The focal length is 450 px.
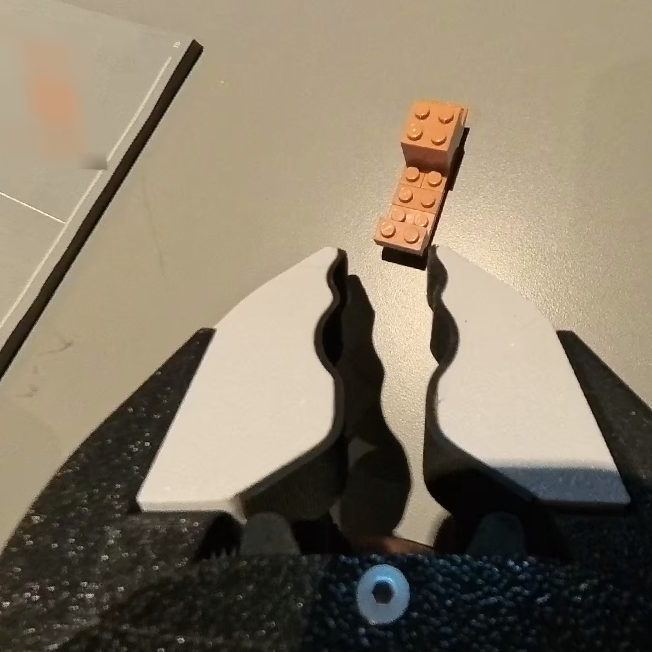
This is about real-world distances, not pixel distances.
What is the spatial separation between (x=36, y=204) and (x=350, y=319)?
0.142 meters

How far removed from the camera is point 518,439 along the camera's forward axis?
6.9 cm

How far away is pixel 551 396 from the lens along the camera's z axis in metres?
0.074

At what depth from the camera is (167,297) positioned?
0.577 feet

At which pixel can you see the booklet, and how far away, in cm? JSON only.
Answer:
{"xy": [0, 195], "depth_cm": 20.6}

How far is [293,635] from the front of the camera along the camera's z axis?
1.95 inches

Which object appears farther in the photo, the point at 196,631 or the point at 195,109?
the point at 195,109

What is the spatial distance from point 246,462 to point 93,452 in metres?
0.024

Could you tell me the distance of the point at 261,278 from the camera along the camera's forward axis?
166 millimetres

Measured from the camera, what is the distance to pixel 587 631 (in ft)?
0.150

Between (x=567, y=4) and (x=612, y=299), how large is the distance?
0.381 ft

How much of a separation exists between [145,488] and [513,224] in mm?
127

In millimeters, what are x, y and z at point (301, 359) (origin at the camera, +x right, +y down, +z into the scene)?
(-4, 6, 88)

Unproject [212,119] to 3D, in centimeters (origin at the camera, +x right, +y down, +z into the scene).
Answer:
(-4.6, -8.6, 18.7)

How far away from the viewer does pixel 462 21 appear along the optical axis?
0.161 meters

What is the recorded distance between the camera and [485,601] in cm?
4.9
